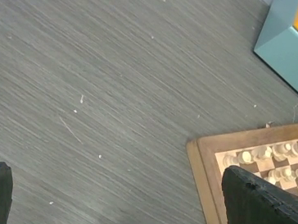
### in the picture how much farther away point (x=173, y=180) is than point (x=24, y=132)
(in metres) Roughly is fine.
~0.07 m.

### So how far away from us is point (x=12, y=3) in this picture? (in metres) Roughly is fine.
~0.39 m.

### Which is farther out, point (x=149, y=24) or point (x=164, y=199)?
Point (x=149, y=24).

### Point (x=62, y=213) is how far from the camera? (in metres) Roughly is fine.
~0.33 m.

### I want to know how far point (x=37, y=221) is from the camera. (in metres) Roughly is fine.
~0.32 m.

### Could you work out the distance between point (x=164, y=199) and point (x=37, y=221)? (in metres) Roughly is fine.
~0.14 m.

